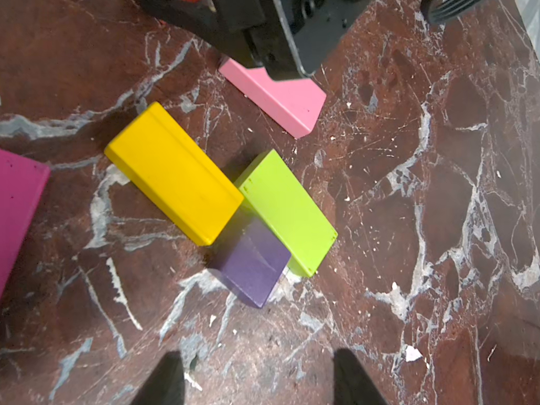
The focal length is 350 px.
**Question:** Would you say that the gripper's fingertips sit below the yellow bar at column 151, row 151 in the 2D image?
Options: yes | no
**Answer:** yes

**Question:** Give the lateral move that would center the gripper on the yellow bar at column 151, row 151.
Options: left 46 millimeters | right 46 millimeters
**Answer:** left 46 millimeters

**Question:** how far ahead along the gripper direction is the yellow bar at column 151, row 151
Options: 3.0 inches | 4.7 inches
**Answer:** 3.0 inches

